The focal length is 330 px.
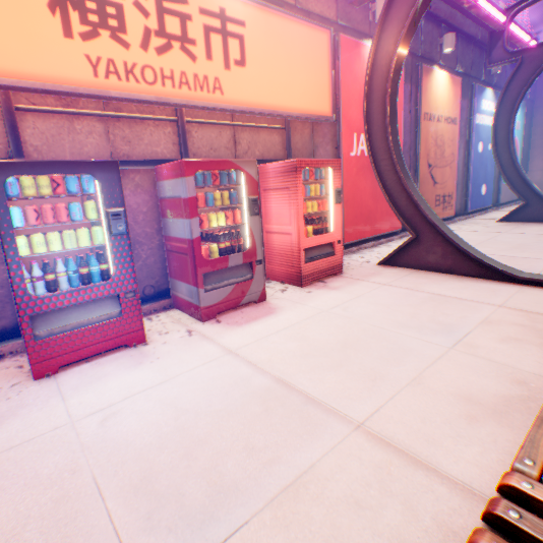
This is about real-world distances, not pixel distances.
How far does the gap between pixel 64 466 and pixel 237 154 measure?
4.73 metres

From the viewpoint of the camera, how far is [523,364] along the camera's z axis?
2.95 m

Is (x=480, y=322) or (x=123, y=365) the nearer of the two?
(x=123, y=365)

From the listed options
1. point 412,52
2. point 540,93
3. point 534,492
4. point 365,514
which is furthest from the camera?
point 540,93

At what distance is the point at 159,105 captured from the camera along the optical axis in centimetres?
428

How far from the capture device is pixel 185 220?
13.1ft

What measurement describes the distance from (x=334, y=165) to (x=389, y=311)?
269cm

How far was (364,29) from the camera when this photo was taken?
7.12 m

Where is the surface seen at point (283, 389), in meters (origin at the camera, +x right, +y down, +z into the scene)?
(0.09, 0.97, 2.75)

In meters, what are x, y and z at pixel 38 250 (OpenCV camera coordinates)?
(-2.25, -0.20, 3.01)

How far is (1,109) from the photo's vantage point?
3.34 metres

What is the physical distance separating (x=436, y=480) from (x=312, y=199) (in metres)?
4.81

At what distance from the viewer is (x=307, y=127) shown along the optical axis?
6.45 meters

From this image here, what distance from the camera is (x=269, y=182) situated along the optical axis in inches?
214

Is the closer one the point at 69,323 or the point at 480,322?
the point at 69,323

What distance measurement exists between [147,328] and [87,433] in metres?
1.85

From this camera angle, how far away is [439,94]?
9.61 m

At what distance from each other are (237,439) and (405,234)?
8.48 metres

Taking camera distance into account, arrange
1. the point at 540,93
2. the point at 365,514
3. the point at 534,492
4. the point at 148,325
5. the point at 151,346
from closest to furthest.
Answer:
the point at 534,492 < the point at 365,514 < the point at 151,346 < the point at 148,325 < the point at 540,93

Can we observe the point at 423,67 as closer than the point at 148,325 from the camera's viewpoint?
No

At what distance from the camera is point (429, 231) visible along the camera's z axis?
18.8ft

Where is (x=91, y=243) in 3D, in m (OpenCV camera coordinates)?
(-1.91, -0.30, 3.33)

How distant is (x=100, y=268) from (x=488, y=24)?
481 inches
